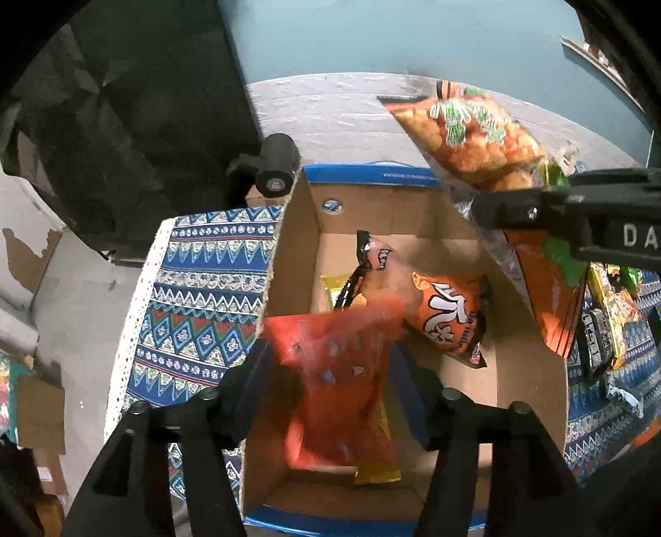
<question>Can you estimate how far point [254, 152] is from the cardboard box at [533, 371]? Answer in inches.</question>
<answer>About 34in</answer>
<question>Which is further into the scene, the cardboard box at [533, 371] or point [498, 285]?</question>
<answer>Point [498, 285]</answer>
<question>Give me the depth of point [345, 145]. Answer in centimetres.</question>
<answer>About 80cm</answer>
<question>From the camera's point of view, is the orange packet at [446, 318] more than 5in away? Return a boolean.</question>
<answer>True</answer>
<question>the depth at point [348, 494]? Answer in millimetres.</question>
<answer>About 162mm</answer>
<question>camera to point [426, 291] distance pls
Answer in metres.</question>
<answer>About 0.19m</answer>
